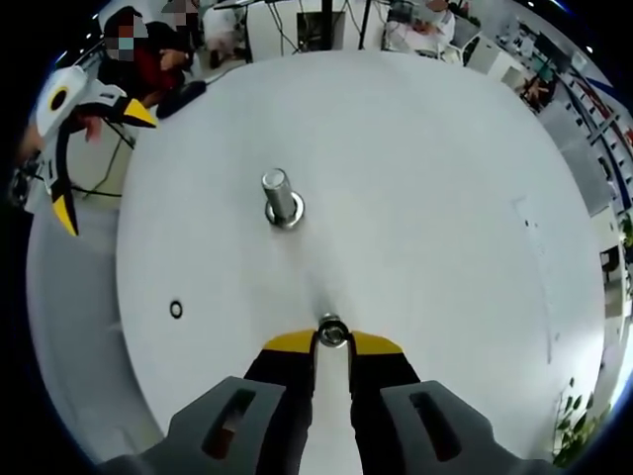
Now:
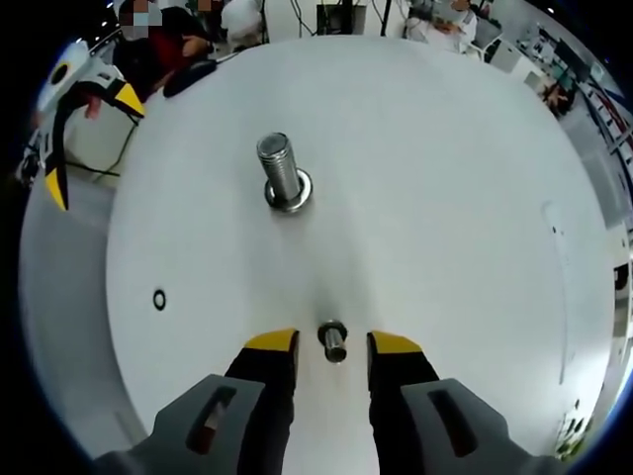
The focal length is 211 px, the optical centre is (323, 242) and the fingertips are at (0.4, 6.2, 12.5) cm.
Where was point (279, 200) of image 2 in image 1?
[277, 218]
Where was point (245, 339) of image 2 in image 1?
[264, 341]
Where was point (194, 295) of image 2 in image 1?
[208, 303]
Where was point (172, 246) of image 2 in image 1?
[183, 261]
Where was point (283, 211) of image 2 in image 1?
[281, 227]
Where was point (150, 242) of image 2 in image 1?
[161, 258]
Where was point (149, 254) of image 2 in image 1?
[161, 269]
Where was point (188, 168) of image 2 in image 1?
[190, 189]
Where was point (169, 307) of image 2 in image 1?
[185, 316]
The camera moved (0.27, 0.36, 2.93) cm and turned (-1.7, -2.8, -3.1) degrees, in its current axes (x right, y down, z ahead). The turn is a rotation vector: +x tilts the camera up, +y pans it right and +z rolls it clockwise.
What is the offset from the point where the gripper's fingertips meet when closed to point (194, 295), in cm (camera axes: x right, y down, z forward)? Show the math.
Same point in image 1: (208, 303)
Lens distortion: too large to triangulate
Depth ≈ 14.5 cm
Right of the camera ≈ -10.6 cm
Down from the camera ≈ 4.3 cm
Offset = (right, down, depth) - fingertips = (-10.6, 4.3, 14.5) - (0.4, 6.2, 12.5) = (-11.0, -1.9, 2.0) cm
Between the fingers? no
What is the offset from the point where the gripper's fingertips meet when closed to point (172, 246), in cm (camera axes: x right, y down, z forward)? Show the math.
Same point in image 1: (183, 261)
Lens distortion: too large to triangulate
Depth ≈ 15.6 cm
Right of the camera ≈ -13.8 cm
Down from the camera ≈ 0.4 cm
Offset = (right, down, depth) - fingertips = (-13.8, 0.4, 15.6) - (0.4, 6.2, 12.5) = (-14.2, -5.8, 3.1) cm
Between the fingers? no
